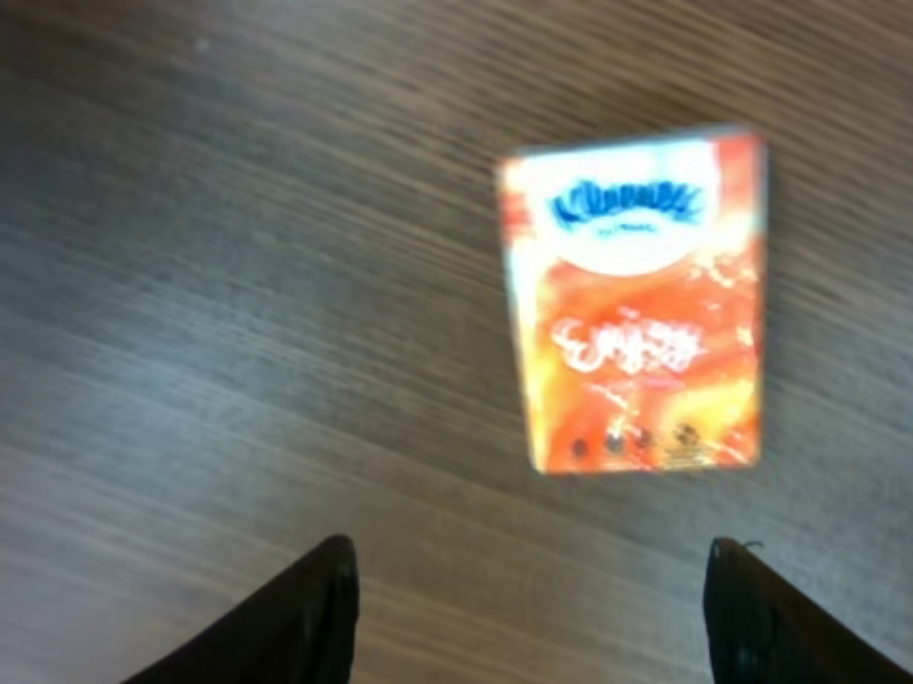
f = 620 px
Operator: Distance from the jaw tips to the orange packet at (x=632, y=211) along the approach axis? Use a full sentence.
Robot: Depth-wise, along the approach, the orange packet at (x=632, y=211) lies in front of the fingers by 0.052 m.
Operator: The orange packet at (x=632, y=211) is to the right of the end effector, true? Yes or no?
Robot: yes
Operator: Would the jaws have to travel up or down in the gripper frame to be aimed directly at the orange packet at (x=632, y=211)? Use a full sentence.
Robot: For pointing at the orange packet at (x=632, y=211), the required vertical shift in the end effector's frame is up.
